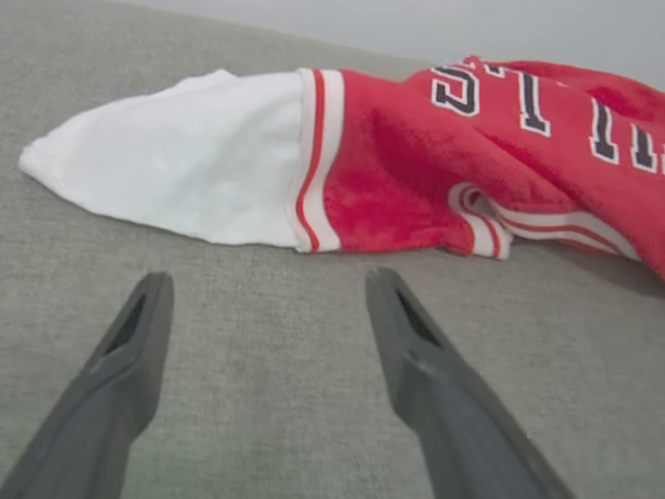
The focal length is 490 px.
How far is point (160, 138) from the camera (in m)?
0.198
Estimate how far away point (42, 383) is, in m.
0.157
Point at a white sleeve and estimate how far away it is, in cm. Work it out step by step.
Position in the image: (174, 155)
Opposite edges: (22, 151), (305, 160)
Span in the image = √((305 − 22)² + (160 − 151)²) = 283 px
True span ≈ 12.1 cm
Distance from the camera = focal length × true span / span in the image = 490 × 12.1 / 283 = 21.0 cm
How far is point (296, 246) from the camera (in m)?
0.208
